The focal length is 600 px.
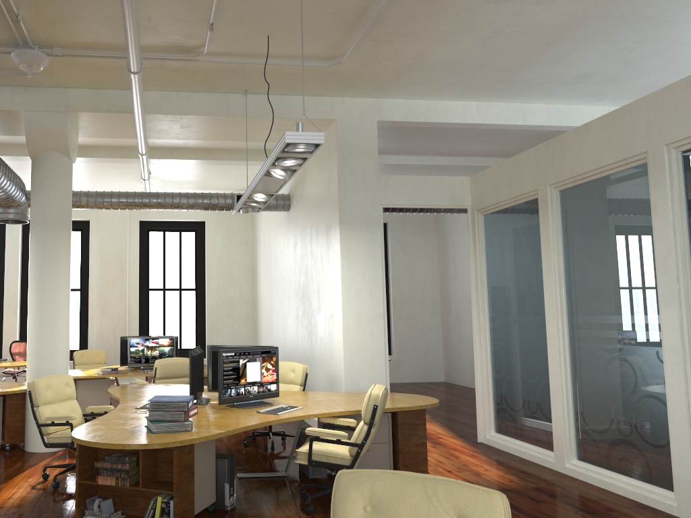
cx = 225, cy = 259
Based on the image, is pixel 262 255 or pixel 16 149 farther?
pixel 262 255

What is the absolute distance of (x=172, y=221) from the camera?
14.5 m

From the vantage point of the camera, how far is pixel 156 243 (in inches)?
860

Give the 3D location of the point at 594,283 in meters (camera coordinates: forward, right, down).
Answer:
(5.72, 3.52, 0.24)

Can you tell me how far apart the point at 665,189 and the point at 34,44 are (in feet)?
19.5

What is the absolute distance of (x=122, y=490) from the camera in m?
4.62

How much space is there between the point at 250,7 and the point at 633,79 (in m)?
5.06

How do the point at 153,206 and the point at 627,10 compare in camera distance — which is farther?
the point at 153,206

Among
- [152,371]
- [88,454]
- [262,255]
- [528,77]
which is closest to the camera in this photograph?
[88,454]

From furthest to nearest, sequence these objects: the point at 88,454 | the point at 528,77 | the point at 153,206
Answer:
the point at 153,206, the point at 528,77, the point at 88,454

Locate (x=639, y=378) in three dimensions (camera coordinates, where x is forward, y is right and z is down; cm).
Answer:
(518, 358, 104)

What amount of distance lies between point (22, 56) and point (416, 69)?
437cm

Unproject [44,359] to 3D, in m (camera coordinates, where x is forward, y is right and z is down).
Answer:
(7.31, -2.21, 1.23)

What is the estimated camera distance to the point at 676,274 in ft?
15.5

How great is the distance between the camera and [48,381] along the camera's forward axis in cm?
601

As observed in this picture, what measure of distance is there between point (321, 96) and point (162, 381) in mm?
4536

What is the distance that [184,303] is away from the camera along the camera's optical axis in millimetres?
22058

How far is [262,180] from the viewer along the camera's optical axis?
570 centimetres

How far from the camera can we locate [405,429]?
577 cm

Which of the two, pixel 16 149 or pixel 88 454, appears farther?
pixel 16 149

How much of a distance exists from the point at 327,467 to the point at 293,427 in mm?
3961

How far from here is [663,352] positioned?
16.0ft

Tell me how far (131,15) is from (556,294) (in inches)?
195
